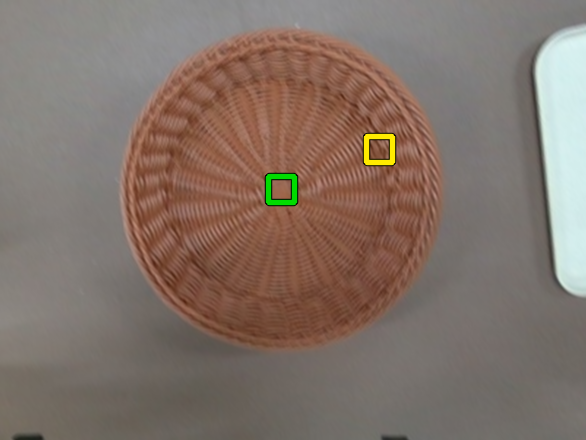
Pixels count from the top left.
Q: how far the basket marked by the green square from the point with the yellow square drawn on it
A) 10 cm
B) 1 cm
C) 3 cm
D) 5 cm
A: A
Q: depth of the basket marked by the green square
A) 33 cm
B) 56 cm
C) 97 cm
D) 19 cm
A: B
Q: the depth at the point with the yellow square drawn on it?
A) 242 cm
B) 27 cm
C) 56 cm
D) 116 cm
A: C
